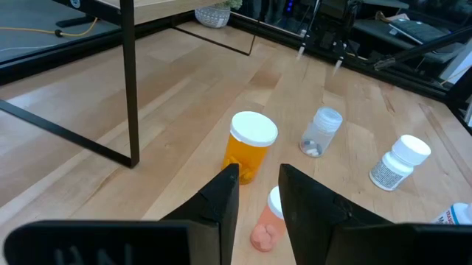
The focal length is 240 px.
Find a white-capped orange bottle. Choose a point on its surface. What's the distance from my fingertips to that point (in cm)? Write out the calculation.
Where the fingertips would meet: pixel (260, 176), depth ≈ 11.0 cm
White-capped orange bottle: pixel (248, 144), depth ≈ 21.7 cm
Ahead = object depth - fingertip depth = 21.7 - 11.0 = 10.7 cm
Right of the fingertips ≈ 0.0 cm
Down from the fingertips ≈ -1.0 cm
Straight-line distance = sqrt(ahead^2 + right^2 + down^2) = sqrt(10.7^2 + 0.0^2 + (-1.0)^2) = 10.7 cm
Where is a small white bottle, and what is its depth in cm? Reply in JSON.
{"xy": [398, 161], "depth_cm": 28.2}
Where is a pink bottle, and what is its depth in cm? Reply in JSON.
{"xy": [267, 224], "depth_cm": 18.7}
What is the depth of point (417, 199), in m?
0.306
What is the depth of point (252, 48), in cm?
59.8
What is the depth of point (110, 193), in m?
0.214
